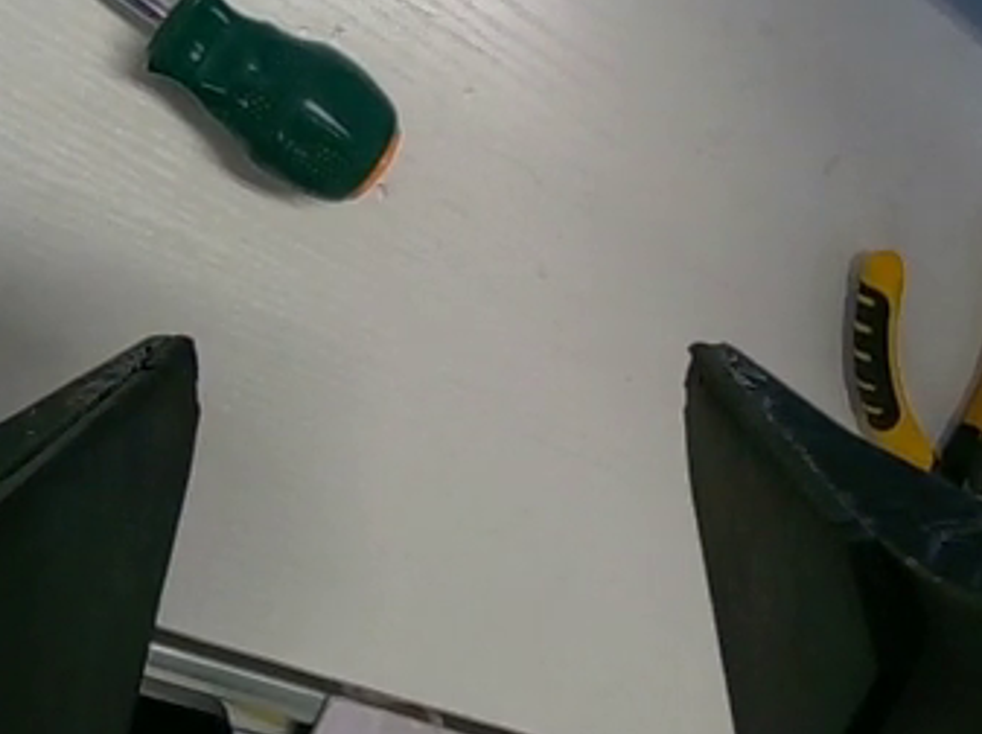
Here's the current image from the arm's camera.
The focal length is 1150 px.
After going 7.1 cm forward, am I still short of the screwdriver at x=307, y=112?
Yes
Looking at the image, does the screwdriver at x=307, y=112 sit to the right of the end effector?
No
